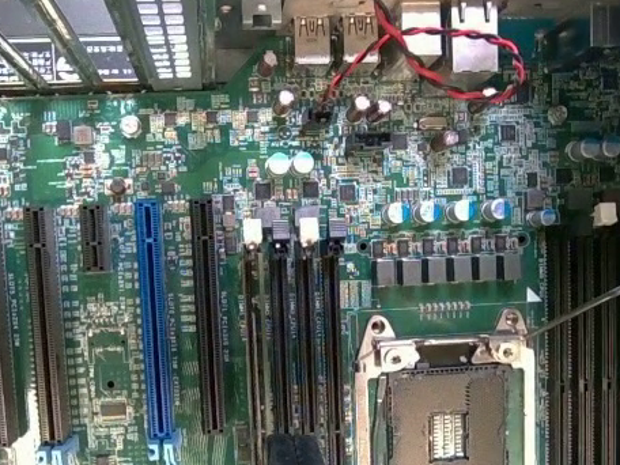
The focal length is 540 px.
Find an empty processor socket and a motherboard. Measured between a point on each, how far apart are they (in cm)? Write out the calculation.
Empty processor socket: at (449, 426), depth ≈ 22.0 cm
Motherboard: at (102, 135), depth ≈ 20.6 cm
Difference across the image ≈ 18.1 cm
Depth difference = 22.0 − 20.6 = 1.4 cm
Total distance = √(difference across the image² + depth difference²) = √(18.1² + 1.4²) = 18.2 cm
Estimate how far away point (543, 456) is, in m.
0.226
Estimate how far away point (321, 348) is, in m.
0.215
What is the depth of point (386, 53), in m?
0.195
